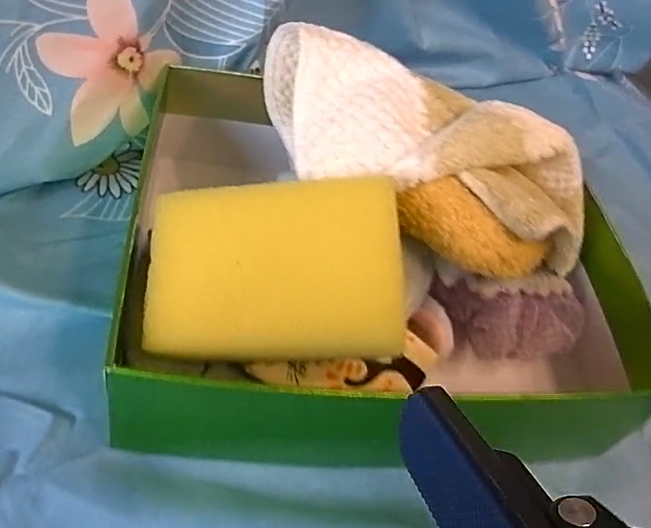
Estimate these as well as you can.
> Which has more distance from the camera: pixel column 576, row 61 or pixel column 256, row 423? Answer in a sentence.
I think pixel column 576, row 61.
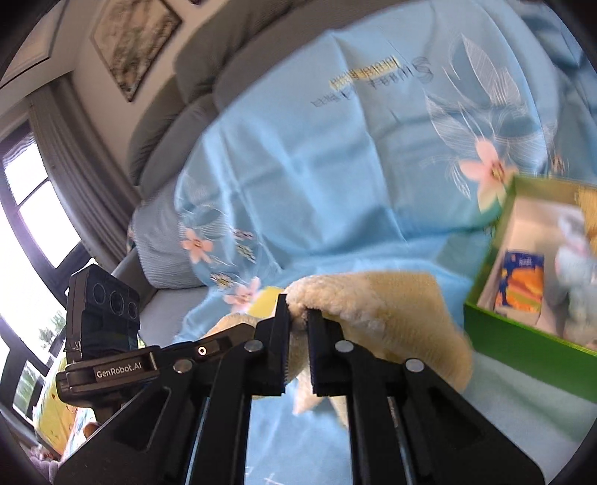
> Which has more distance from the camera: pixel column 386, row 190 or pixel column 170, row 202? Answer in a sentence.
I think pixel column 170, row 202.
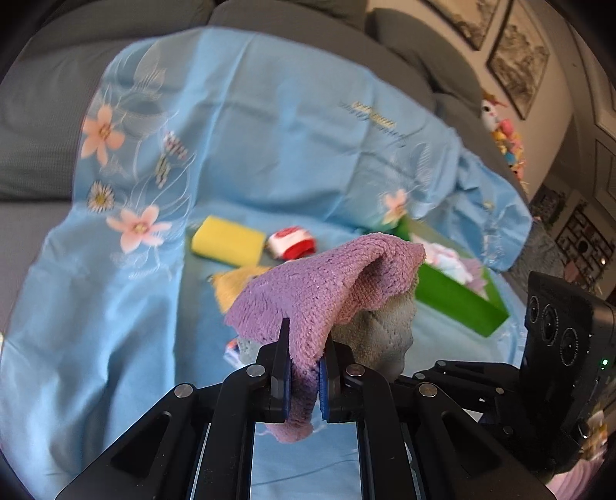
> Which has more distance from the camera: pixel column 354, row 441 or pixel column 187, row 157? Answer in a sentence.
I think pixel column 187, row 157.
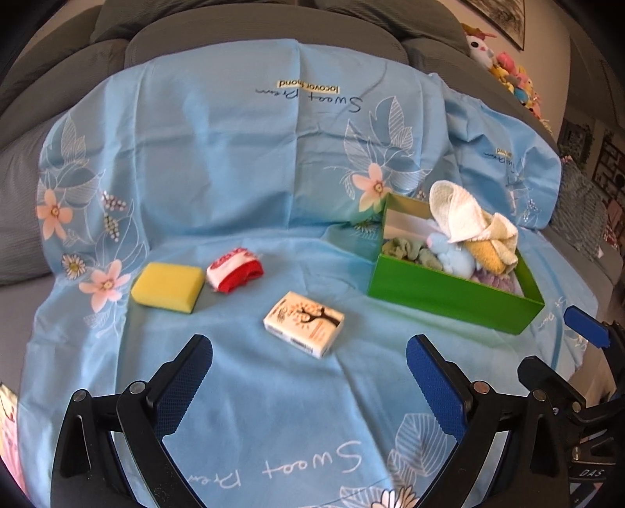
> Which has more distance from the camera: pixel column 186, row 191 or pixel column 183, row 127? Answer in a sentence.
I think pixel column 186, row 191.
